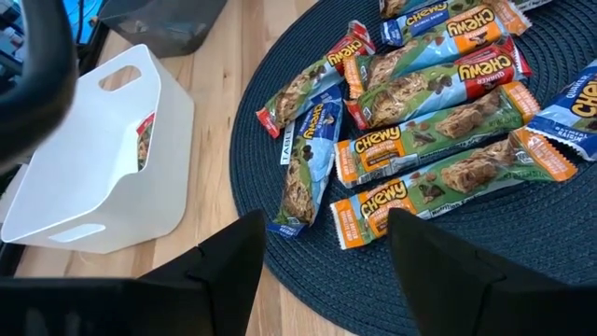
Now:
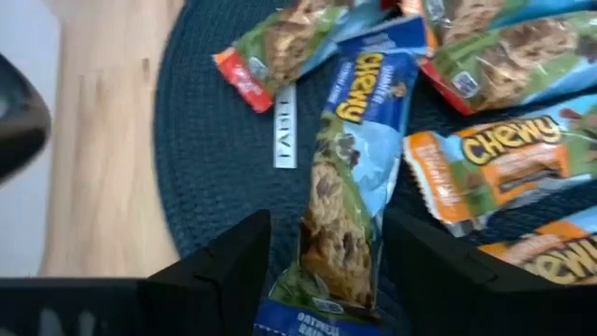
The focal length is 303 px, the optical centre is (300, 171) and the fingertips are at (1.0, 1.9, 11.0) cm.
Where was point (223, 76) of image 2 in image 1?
[260, 122]
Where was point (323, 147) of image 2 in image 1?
[294, 152]
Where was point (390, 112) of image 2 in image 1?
[326, 132]
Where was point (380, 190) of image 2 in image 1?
[323, 169]
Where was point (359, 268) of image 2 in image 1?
[302, 200]
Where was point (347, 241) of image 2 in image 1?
[298, 190]
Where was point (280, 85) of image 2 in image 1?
[283, 124]
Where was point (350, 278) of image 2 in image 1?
[298, 205]
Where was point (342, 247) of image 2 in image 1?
[296, 193]
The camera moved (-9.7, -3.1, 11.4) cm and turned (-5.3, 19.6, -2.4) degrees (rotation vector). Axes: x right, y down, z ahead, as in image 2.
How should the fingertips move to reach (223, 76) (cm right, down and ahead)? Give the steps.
Same point in image 1: (260, 122)
Lens distortion: small
Corrected for the turn = (260, 122) rotated by (5.3, -19.6, 2.4) degrees = (146, 81)
Disparity in x = 146 - 223 = -77 px
Pixels from centre = 146 - 300 = -154 px
Depth = (focal length × move right - pixels from centre × move ahead) / disparity = (303 × (-9.7) - (-154) × 11.4) / (-77) = (-2939.1 - (-1755.6)) / (-77) = -1183.5 / (-77) = 15.4 cm
Right of the camera = (x - centre x) × depth / focal length = (223 - 300) × 15.4 / 303 = -3.9 cm
Down from the camera = (y - centre y) × depth / focal length = (76 - 171) × 15.4 / 303 = -4.8 cm
Offset = (right, down, depth) - fingertips = (-3.9, -4.8, 15.4) - (1.0, 1.9, 11.0) = (-4.9, -6.7, 4.4) cm
Between the fingers? no
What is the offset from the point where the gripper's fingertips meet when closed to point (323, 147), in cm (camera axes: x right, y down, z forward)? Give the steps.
Same point in image 1: (294, 152)
Lens distortion: small
Corrected for the turn = (294, 152) rotated by (5.3, -19.6, 2.4) degrees = (186, 118)
Disparity in x = 186 - 323 = -137 px
Pixels from centre = 186 - 300 = -114 px
Depth = (focal length × move right - pixels from centre × move ahead) / disparity = (303 × (-9.7) - (-114) × 11.4) / (-137) = (-2939.1 - (-1299.6)) / (-137) = -1639.5 / (-137) = 12.0 cm
Right of the camera = (x - centre x) × depth / focal length = (323 - 300) × 12.0 / 303 = 0.9 cm
Down from the camera = (y - centre y) × depth / focal length = (147 - 171) × 12.0 / 303 = -1.0 cm
Offset = (right, down, depth) - fingertips = (0.9, -1.0, 12.0) - (1.0, 1.9, 11.0) = (-0.1, -2.9, 1.0) cm
Between the fingers? no
